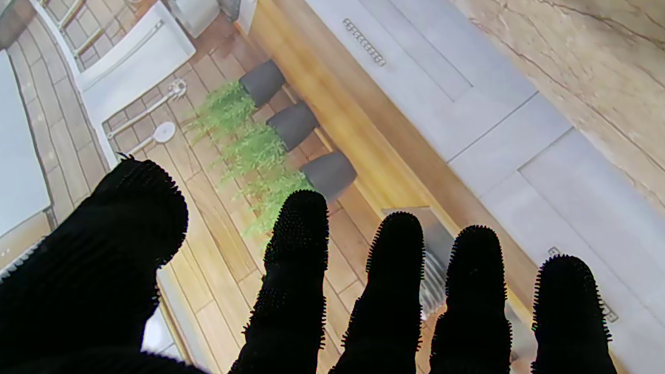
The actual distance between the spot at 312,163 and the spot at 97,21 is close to 17 inches.
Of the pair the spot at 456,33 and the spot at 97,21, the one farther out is the spot at 97,21.
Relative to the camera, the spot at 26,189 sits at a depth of 23 inches.
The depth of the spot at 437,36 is 18 inches.
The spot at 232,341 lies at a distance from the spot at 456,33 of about 16 inches.
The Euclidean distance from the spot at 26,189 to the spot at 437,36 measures 23 inches.
